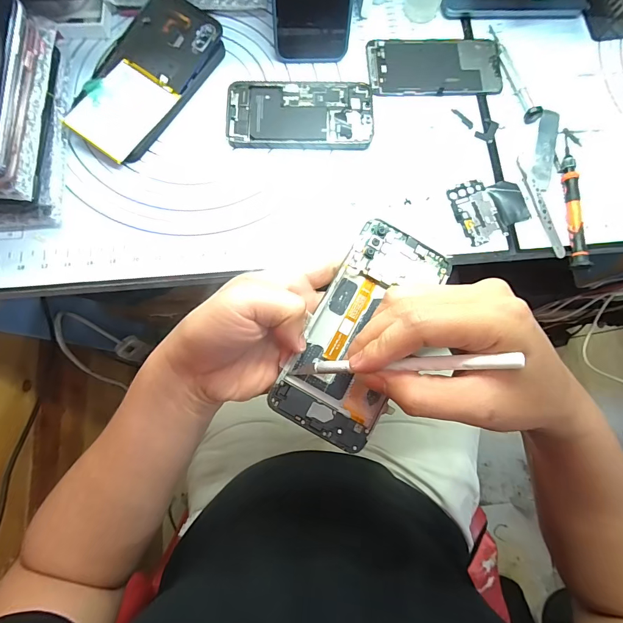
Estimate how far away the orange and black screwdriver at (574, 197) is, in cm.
34.0
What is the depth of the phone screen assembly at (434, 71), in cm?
37.0
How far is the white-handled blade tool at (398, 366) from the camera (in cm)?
20.4
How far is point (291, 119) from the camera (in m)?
0.344
